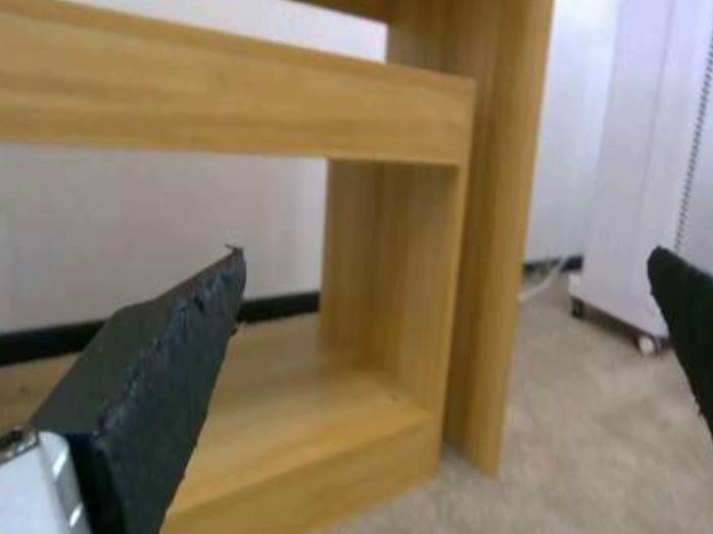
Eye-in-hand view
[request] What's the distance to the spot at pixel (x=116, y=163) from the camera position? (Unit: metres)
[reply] Around 1.082 m
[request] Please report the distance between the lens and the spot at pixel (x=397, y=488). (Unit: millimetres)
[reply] Around 777 mm
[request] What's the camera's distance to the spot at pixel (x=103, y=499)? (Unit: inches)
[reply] Around 3.1 in
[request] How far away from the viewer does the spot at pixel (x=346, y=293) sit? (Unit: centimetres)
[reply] Around 99.7 cm
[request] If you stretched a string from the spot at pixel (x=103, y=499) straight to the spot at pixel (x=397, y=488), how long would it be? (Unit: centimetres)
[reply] Around 74.6 cm
